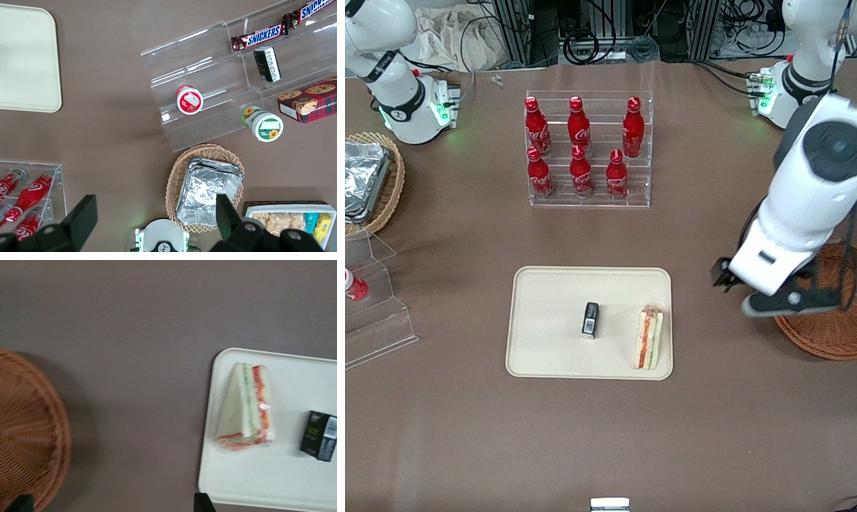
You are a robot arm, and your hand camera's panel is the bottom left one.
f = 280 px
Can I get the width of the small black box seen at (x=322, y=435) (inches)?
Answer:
2.1
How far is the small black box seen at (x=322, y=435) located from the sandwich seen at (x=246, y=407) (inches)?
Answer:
5.0
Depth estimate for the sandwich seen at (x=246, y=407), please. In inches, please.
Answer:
16.5
